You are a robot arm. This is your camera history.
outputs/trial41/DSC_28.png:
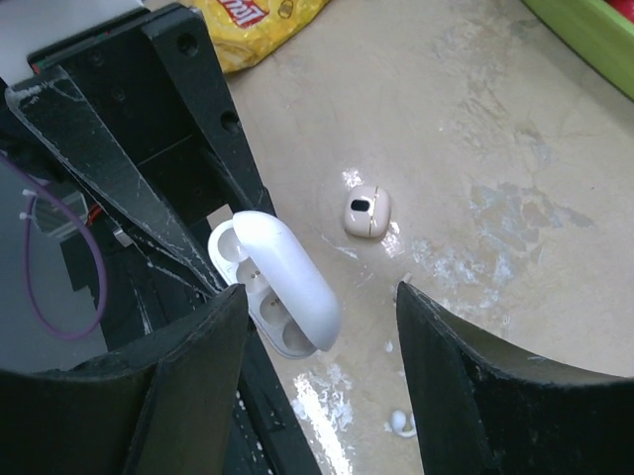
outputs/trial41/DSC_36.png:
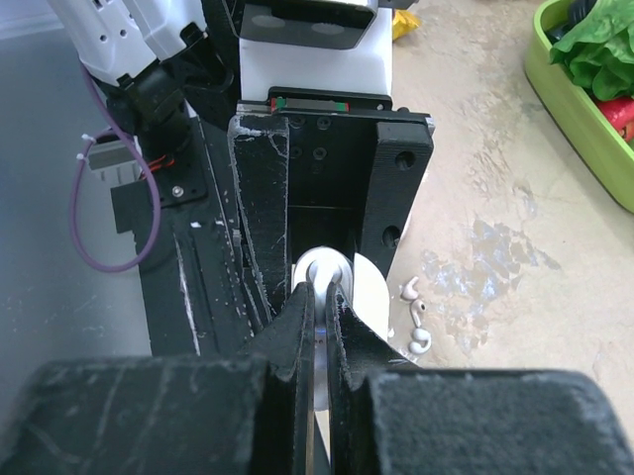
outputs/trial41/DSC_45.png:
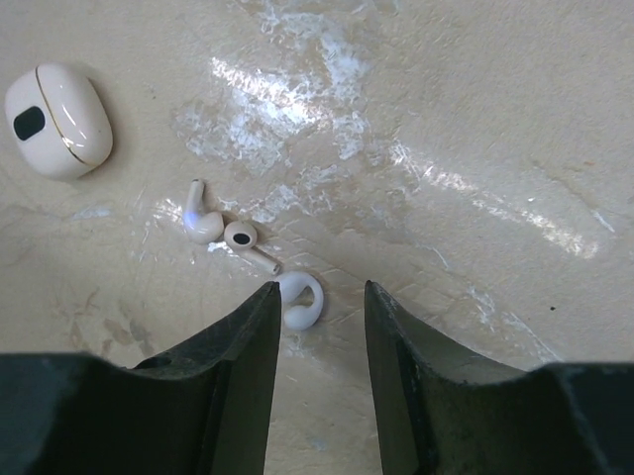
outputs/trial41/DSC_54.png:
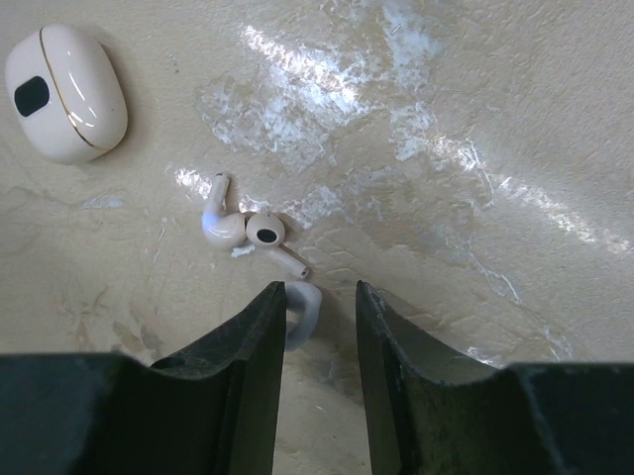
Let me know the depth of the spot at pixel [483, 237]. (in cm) 14.4 centimetres
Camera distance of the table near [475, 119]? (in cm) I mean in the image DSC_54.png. 14.0 centimetres
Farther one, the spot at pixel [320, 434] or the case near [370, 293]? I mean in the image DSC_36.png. the case near [370, 293]
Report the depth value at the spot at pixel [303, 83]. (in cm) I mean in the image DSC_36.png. 14.9 centimetres
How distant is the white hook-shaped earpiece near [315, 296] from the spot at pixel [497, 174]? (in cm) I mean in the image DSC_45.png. 9.8 centimetres
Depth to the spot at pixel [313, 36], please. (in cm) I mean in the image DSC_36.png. 12.6 centimetres
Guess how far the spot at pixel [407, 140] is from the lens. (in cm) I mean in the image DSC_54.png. 14.6 centimetres
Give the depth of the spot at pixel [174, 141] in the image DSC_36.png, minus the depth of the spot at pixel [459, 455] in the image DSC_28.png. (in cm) 41.5 centimetres
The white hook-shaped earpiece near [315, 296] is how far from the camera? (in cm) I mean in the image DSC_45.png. 18.4 centimetres
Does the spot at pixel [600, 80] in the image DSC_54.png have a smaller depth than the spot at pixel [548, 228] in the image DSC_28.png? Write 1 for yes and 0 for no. 1
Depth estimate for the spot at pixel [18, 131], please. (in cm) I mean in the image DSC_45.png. 18.4 centimetres
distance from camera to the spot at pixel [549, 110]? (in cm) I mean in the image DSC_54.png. 13.4 centimetres
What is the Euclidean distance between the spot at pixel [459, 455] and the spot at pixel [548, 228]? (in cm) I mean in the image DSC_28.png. 35.8 centimetres
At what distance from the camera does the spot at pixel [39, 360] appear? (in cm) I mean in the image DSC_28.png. 41.2 centimetres
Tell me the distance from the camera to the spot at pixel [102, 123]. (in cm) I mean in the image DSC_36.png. 53.0 centimetres
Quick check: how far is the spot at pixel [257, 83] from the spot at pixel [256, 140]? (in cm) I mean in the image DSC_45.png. 2.7 centimetres
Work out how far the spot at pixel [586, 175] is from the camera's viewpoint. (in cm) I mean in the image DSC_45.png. 16.2 centimetres
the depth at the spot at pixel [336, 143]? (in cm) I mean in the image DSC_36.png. 15.4 centimetres
